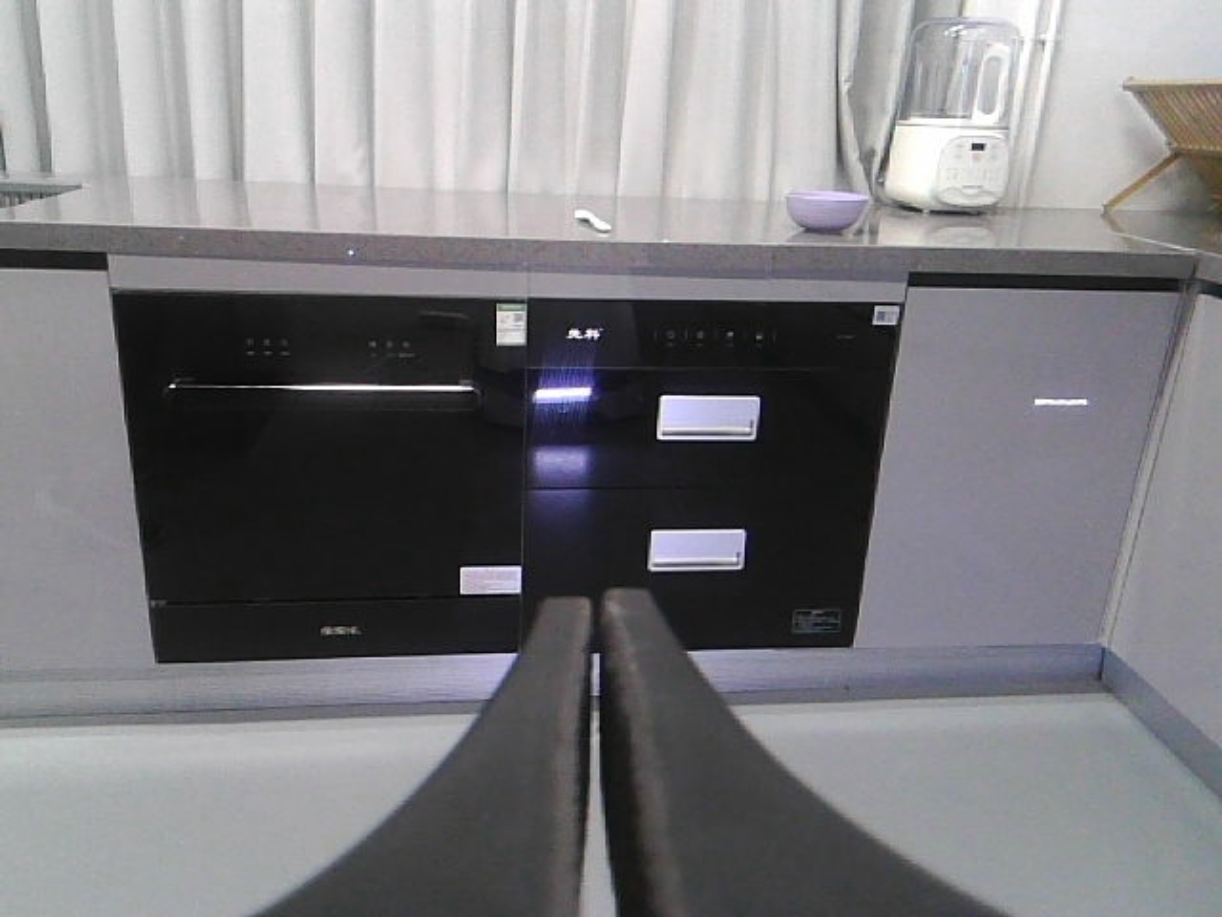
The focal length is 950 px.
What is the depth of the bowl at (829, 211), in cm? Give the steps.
Real size: about 11.8 cm
Edge pixels: (787, 211), (863, 211)
Apparent size = 863 - 787 = 76 px
Depth = focal length * real size / apparent size = 950 * 11.8 / 76 = 147.5 cm
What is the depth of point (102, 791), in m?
1.42
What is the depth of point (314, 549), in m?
1.51
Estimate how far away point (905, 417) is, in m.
1.54
